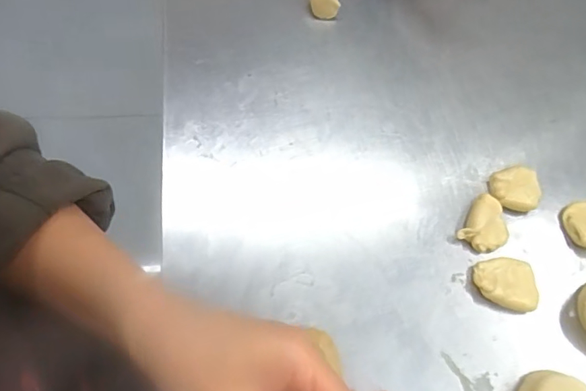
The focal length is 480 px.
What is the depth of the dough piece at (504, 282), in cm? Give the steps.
Opposite edges: (472, 285), (536, 285)
True size ~ 5.5 cm
Size in the image = 536 - 472 = 64 px
Depth = focal length * true size / size in the image = 480 * 5.5 / 64 = 41.2 cm
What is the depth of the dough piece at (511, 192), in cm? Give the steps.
Opposite edges: (488, 189), (541, 189)
True size ~ 5.0 cm
Size in the image = 541 - 488 = 53 px
Depth = focal length * true size / size in the image = 480 * 5.0 / 53 = 45.3 cm
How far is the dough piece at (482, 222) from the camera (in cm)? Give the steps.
Opposite edges: (500, 204), (470, 248)
True size ~ 4.8 cm
Size in the image = sqrt((500 - 470)**2 + (248 - 204)**2) = 53 px
Depth = focal length * true size / size in the image = 480 * 4.8 / 53 = 43.5 cm
